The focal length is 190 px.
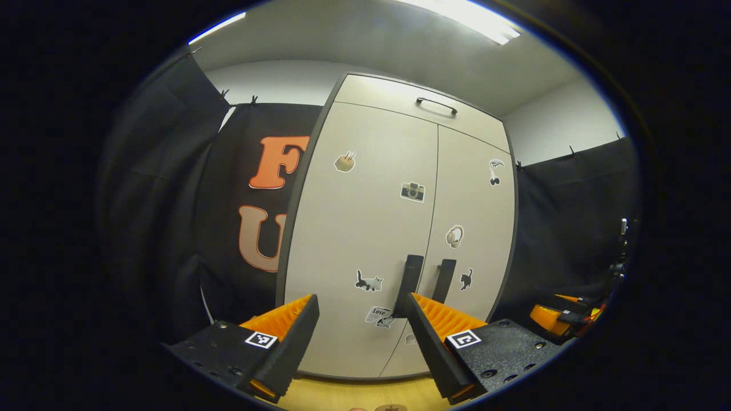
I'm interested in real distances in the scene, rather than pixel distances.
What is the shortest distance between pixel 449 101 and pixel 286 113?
0.800 meters

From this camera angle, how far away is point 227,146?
65.1 cm

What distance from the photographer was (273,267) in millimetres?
611

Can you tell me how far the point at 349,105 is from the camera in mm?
328

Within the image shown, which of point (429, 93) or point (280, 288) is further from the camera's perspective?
point (429, 93)

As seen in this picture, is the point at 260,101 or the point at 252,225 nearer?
the point at 252,225

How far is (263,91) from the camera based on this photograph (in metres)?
0.801

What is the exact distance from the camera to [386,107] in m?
0.339

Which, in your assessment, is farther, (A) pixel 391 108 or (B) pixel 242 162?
(B) pixel 242 162

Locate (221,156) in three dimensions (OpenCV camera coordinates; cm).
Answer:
(-67.0, -27.4, 63.0)

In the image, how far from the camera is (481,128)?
1.190 feet

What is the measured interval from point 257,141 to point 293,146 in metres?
0.198

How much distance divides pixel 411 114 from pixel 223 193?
774 mm

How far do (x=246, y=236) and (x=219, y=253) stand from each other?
172 mm

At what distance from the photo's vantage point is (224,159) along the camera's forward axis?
63.6 cm

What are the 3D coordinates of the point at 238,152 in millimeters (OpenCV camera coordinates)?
(-586, -293, 667)

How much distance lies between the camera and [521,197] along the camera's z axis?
22.21 inches

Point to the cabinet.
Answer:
[400,228]
